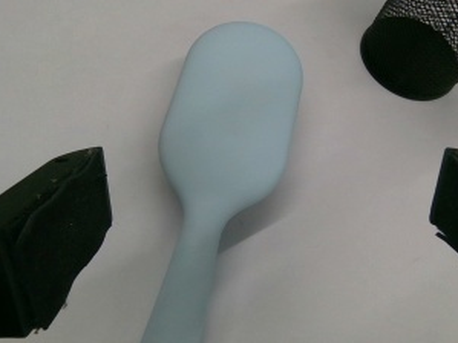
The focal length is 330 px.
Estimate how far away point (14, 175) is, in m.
0.193
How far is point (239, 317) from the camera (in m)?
0.180
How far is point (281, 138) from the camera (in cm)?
18.7
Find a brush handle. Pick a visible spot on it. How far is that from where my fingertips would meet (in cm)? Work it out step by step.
Where the fingertips would meet: at (279, 165), depth ≈ 11.2 cm
Brush handle: at (178, 316), depth ≈ 15.3 cm
Ahead = object depth - fingertip depth = 15.3 - 11.2 = 4.1 cm
Right of the fingertips ≈ -4.3 cm
Down from the fingertips ≈ 7.0 cm
Total distance = sqrt(ahead^2 + right^2 + down^2) = sqrt(4.1^2 + (-4.3)^2 + 7.0^2) = 9.2 cm
